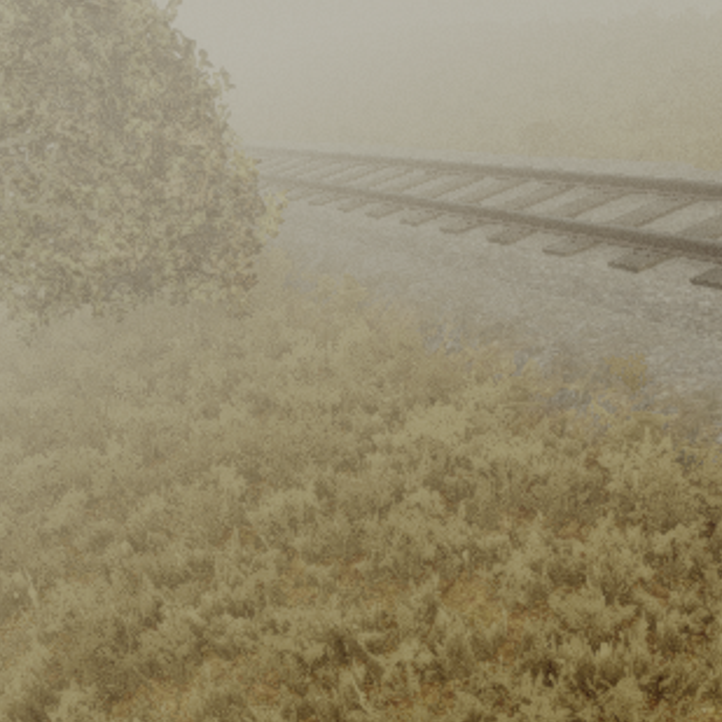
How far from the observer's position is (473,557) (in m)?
5.56

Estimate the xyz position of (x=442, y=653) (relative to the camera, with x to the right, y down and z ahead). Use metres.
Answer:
(0.53, 1.95, 4.85)

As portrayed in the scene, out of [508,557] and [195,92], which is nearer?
[508,557]

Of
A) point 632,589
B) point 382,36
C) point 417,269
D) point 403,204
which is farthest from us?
point 382,36

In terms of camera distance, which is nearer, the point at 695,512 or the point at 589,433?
the point at 695,512

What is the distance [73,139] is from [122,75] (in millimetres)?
1623

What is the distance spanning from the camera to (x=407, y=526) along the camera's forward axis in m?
5.43

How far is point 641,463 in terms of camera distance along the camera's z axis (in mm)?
5678

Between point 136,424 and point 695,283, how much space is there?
5.68 metres

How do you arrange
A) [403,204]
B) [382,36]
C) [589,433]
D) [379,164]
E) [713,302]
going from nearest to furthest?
[589,433] < [713,302] < [403,204] < [379,164] < [382,36]

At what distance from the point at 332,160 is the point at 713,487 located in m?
13.2

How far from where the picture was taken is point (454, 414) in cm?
670

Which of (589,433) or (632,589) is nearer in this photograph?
(632,589)

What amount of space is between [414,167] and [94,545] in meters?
10.3

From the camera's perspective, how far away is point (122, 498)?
293 inches

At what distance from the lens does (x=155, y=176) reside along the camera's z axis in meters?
10.2

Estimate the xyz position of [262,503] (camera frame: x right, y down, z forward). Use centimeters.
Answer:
(-88, 127, 641)

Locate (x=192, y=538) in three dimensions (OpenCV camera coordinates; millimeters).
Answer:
(-1528, 1608, 6445)

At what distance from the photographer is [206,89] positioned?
10.2m

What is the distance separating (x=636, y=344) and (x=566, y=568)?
276 cm

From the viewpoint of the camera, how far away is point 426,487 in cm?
627

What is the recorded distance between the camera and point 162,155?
32.0 feet
